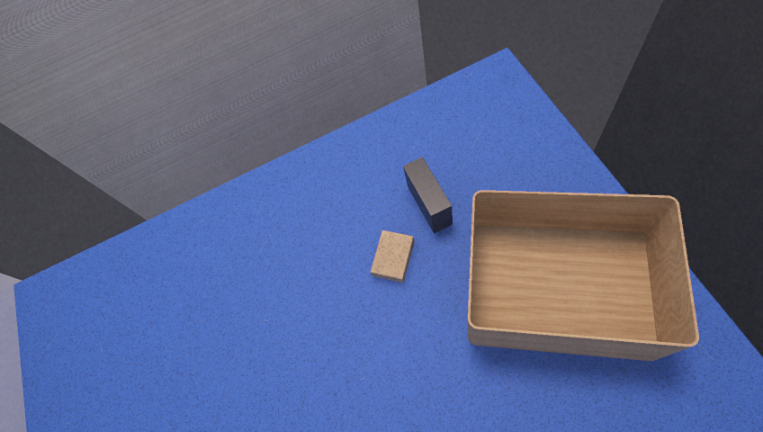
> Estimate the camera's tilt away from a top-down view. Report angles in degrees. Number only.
26
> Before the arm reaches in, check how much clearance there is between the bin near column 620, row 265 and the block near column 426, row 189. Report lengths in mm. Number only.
24
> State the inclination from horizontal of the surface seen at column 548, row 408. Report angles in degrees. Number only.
0
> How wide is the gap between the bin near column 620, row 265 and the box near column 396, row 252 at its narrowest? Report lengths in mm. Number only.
67
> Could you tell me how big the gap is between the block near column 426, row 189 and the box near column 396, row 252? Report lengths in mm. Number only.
25
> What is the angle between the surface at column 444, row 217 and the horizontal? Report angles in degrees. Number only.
90
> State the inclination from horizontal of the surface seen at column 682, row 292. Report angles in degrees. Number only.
90
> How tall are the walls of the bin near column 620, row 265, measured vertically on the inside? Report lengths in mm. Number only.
89
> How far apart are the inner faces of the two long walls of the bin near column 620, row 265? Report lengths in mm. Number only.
139
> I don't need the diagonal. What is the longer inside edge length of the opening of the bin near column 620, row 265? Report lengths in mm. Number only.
189
